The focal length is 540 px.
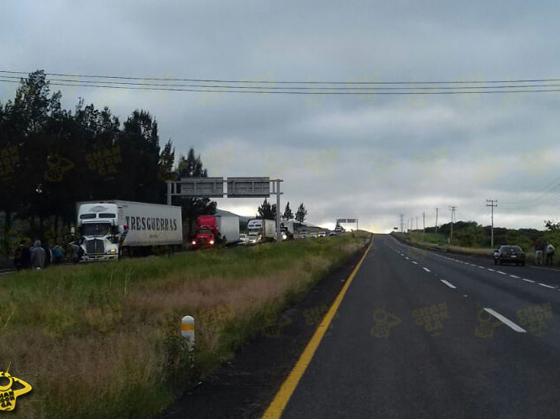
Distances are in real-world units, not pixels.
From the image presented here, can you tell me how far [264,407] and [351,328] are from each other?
5.37m

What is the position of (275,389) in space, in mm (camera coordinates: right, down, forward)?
(-50, 2160, 6498)

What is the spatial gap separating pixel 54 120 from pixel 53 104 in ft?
18.1

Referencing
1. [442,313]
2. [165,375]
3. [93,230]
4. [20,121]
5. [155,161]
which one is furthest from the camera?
[155,161]

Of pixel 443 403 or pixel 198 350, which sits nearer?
pixel 443 403

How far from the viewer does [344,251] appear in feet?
156

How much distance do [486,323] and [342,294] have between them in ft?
21.6

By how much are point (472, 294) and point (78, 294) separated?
12071 millimetres

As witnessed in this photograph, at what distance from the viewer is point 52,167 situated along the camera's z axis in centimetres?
4172

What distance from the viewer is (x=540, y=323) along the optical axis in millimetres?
11302

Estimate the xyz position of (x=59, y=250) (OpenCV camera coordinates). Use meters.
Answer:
(-12.28, 2.27, 30.39)

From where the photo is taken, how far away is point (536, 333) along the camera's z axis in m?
10.2

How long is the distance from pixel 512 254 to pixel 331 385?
127 feet

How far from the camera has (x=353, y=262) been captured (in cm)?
4009

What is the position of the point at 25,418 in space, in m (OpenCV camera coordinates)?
(-2.26, 1.86, 4.87)

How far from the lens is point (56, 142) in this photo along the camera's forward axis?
4197cm

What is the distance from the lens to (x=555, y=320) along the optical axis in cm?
1184

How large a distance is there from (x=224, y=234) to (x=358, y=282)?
132 feet

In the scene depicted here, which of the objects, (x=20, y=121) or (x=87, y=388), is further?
(x=20, y=121)

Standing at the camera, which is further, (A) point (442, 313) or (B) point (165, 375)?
(A) point (442, 313)

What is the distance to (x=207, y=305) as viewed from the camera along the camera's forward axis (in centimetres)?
1123

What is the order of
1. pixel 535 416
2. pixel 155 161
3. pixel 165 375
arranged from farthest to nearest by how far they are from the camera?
pixel 155 161 → pixel 165 375 → pixel 535 416

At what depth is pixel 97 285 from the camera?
14.2 meters
